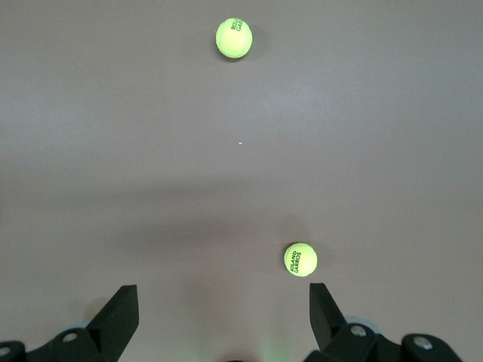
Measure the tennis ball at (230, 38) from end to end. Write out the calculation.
Physical span ~ 6.6 cm
Edges: (216, 38), (251, 38)
Span in pixels = 251 - 216 = 35 px
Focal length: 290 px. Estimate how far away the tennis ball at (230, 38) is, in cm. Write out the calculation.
Distance = focal length * physical span / span in pixels = 290 * 6.6 / 35 = 54.7 cm
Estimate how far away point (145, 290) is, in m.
0.67
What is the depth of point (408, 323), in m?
0.67
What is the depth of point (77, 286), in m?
0.67
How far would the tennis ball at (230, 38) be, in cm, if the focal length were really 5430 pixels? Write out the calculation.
Distance = focal length * physical span / span in pixels = 5430 * 6.6 / 35 = 1023.9 cm
